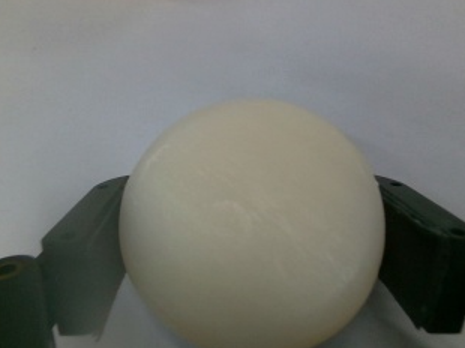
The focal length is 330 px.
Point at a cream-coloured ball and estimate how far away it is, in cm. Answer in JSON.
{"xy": [251, 210], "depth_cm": 7.0}
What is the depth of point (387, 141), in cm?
11.9
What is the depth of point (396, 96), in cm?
12.7
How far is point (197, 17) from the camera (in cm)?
16.2
